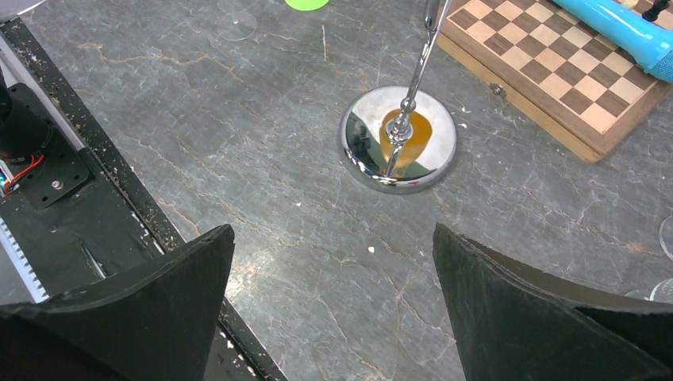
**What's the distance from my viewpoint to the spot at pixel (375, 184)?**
16 inches

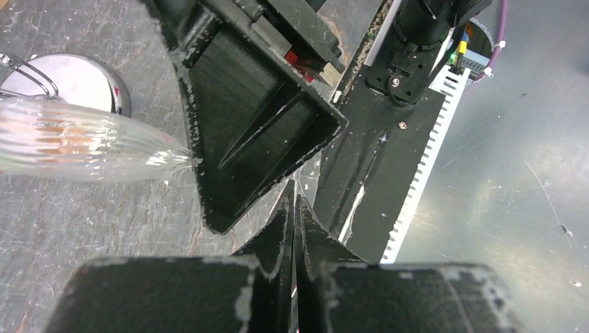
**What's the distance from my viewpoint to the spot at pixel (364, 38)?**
15 inches

